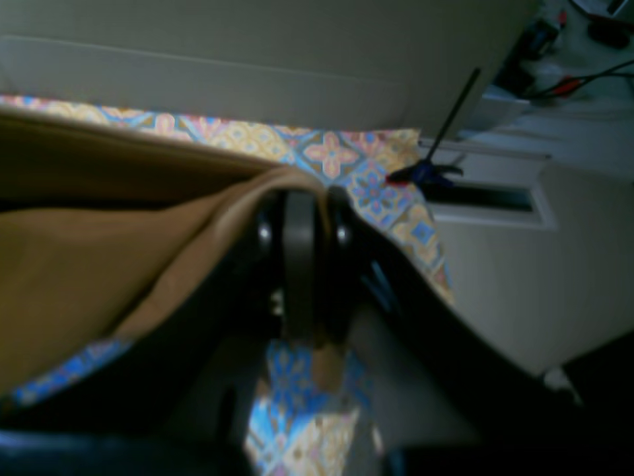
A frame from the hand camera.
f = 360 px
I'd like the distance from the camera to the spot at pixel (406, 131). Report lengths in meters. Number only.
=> 0.58
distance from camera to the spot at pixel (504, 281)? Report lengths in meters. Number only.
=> 0.47
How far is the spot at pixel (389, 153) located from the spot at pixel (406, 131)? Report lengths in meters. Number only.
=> 0.06
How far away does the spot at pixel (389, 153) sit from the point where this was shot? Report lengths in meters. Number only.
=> 0.55
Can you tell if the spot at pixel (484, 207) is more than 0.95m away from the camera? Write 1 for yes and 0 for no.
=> 0
